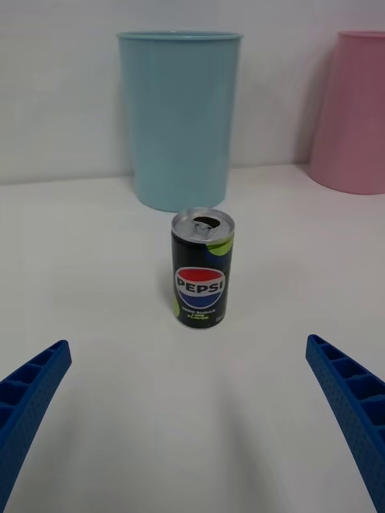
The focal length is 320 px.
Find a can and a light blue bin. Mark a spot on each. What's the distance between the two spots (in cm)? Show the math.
Can: at (202, 248), depth ≈ 24.3 cm
Light blue bin: at (180, 102), depth ≈ 37.9 cm
Difference in the image plane ≈ 18.3 cm
Depth difference = 37.9 - 24.3 = 13.6 cm
Distance = √(difference in the image plane² + depth difference²) = √(18.3² + 13.6²) = 22.8 cm
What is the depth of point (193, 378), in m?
0.26
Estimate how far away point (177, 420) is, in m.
0.23
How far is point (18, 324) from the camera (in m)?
0.30
